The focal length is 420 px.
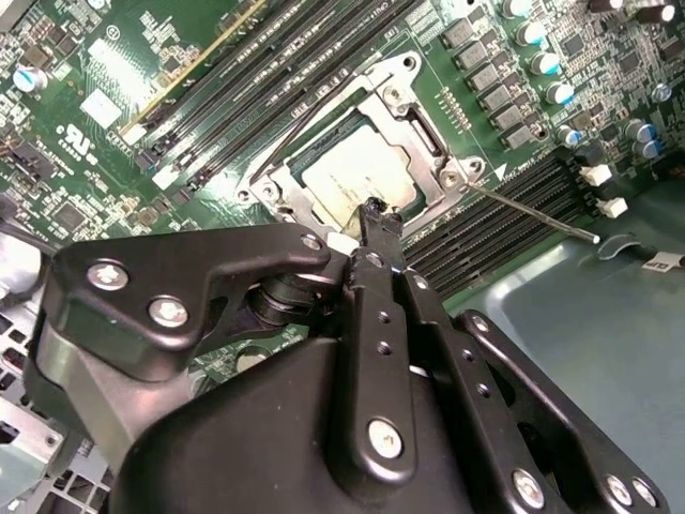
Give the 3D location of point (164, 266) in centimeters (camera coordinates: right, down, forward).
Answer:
(-3.3, 0.2, 7.9)

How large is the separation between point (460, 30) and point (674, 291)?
0.439 ft

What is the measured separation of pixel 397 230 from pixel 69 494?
0.704ft

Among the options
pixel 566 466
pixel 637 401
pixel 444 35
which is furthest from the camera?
pixel 444 35

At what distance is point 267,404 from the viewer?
6.8 cm

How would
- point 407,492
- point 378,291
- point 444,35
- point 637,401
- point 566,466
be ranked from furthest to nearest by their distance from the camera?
point 444,35 > point 637,401 > point 378,291 > point 566,466 > point 407,492

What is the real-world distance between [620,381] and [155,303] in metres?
0.16

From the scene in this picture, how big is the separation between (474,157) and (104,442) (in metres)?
0.18

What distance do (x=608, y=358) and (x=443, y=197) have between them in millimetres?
94

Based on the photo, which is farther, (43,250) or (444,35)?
(43,250)

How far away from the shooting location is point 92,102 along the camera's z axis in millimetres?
180

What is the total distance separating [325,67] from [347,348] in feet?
0.44

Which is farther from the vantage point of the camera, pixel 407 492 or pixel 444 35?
pixel 444 35

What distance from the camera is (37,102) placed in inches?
7.06

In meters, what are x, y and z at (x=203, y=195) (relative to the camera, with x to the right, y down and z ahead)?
(-0.065, -0.028, 0.201)

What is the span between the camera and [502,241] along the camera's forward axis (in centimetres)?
21.4

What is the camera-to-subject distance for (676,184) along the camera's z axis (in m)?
0.20

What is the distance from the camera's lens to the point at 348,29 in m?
0.17

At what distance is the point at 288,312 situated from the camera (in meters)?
0.11

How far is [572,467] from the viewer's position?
3.41 inches

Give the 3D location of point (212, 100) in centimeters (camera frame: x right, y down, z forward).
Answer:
(-5.4, -6.5, 17.8)

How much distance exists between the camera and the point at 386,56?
17.4cm

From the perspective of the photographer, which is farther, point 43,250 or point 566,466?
point 43,250
